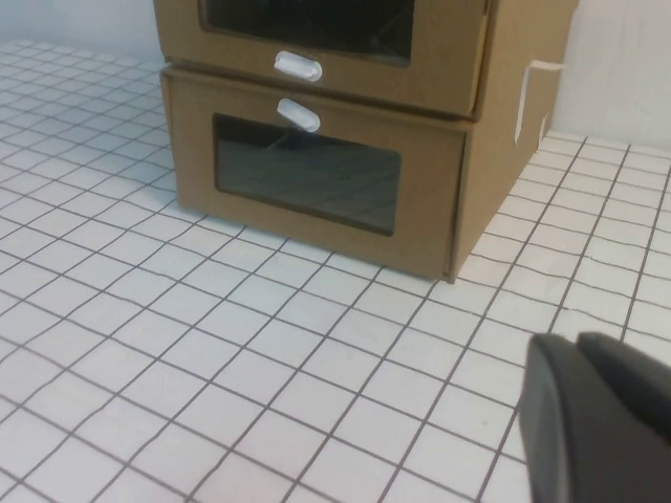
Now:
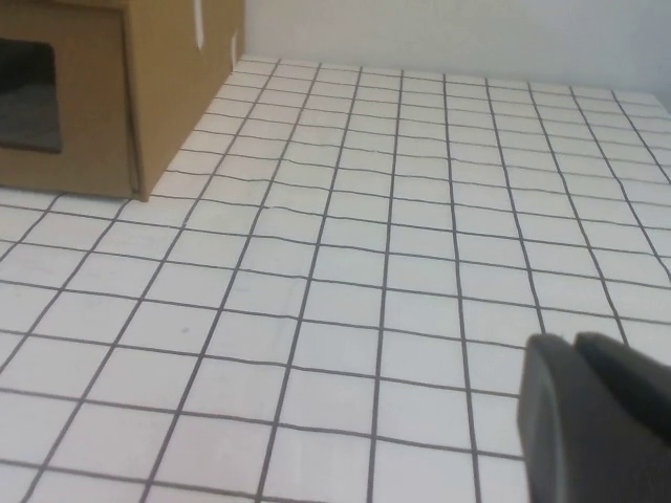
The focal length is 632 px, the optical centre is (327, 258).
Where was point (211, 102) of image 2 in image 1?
[515, 183]
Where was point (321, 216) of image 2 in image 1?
[621, 327]
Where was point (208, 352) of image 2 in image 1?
[504, 450]
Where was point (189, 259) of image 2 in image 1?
[489, 350]
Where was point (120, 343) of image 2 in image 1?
[429, 421]
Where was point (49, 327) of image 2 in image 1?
[374, 392]
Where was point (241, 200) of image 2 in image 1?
[540, 296]
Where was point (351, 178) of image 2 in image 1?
[656, 288]
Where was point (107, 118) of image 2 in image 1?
[436, 215]
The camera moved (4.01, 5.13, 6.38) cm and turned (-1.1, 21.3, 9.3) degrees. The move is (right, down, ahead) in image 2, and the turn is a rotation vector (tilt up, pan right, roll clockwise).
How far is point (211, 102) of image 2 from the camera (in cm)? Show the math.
Same point in image 1: (515, 183)
Lens distortion: small
With the camera's turn undone = (515, 183) rotated by (1.1, -21.3, -9.3) degrees = (261, 164)
Parallax in y = 164 - 102 = 62 px
Pixels from centre = 164 - 258 = -94 px
Depth = (focal length × move down - pixels from centre × move ahead) / parallax = (632 × 5.13 - (-94) × 6.38) / 62 = (3242.16 - (-599.72)) / 62 = 3841.88 / 62 = 62.0 cm
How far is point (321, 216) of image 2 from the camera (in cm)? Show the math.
Same point in image 1: (621, 327)
Lens distortion: small
With the camera's turn undone = (621, 327) rotated by (1.1, -21.3, -9.3) degrees = (373, 283)
Parallax in y = 283 - 216 = 67 px
Pixels from centre = 283 - 258 = 25 px
Depth = (focal length × move down - pixels from centre × move ahead) / parallax = (632 × 5.13 - 25 × 6.38) / 67 = (3242.16 - 159.5) / 67 = 3082.66 / 67 = 46.0 cm
